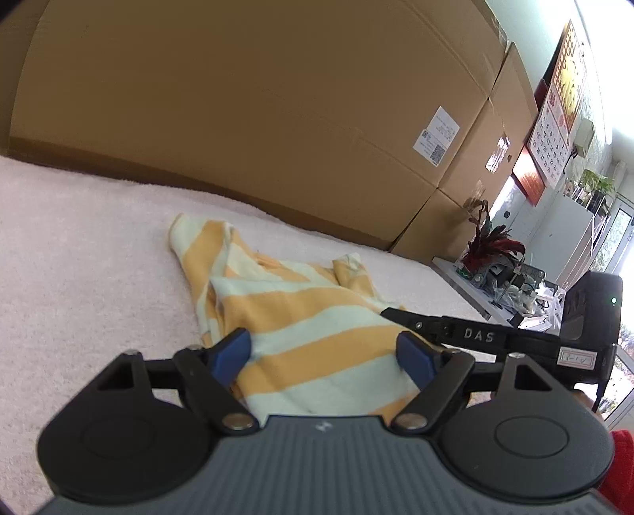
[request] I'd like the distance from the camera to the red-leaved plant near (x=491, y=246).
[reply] 60.9 cm, roughly.
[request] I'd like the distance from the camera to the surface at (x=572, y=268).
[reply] 107.0 cm, roughly.
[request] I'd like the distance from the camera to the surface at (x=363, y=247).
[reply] 48.9 cm, roughly.
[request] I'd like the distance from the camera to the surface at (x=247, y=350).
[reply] 13.0 cm, roughly.
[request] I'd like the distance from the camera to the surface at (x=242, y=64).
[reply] 26.0 cm, roughly.
